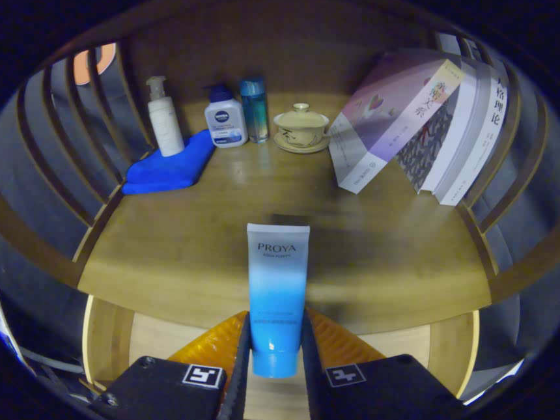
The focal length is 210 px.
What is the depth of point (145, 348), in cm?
22.7
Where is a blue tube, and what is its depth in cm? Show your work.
Location: (277, 292)
Edges: (249, 300), (304, 303)
Size in pixels = √((304 − 249)² + (303 − 300)²) = 55 px
Real size ≈ 3.4 cm
Depth = focal length × real size ÷ size in pixels = 210 × 3.4 ÷ 55 = 13.0 cm
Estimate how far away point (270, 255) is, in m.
0.126
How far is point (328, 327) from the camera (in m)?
0.113
